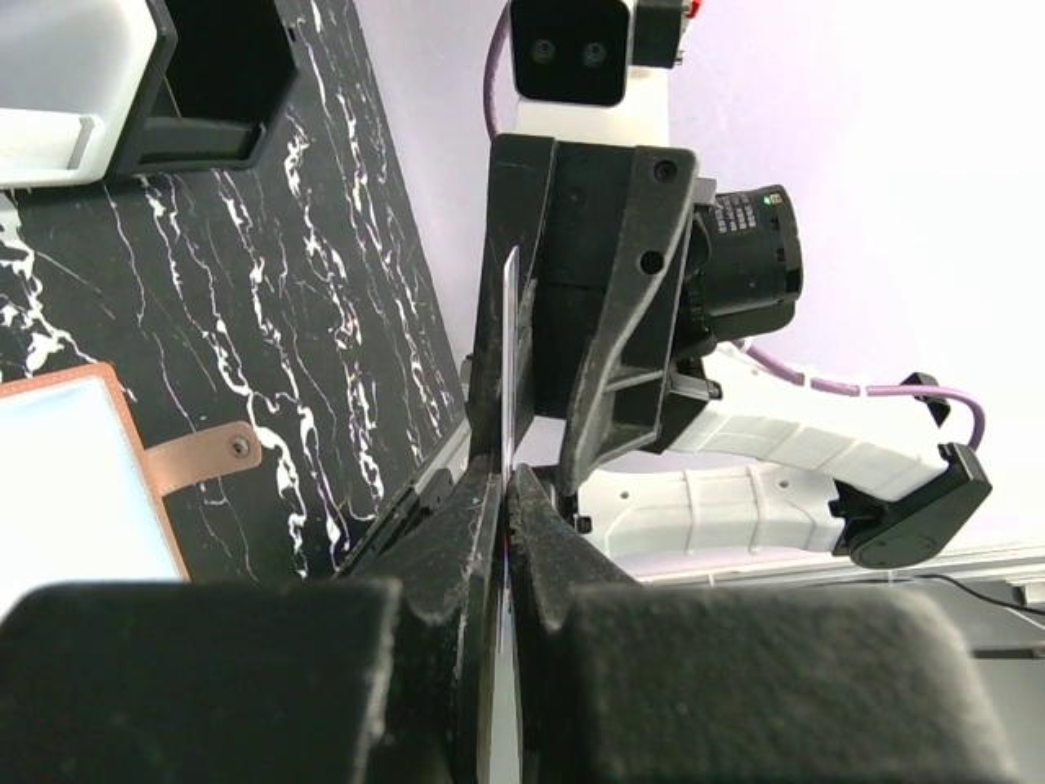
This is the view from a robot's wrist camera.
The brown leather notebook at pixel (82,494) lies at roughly 0.235 m from the camera.
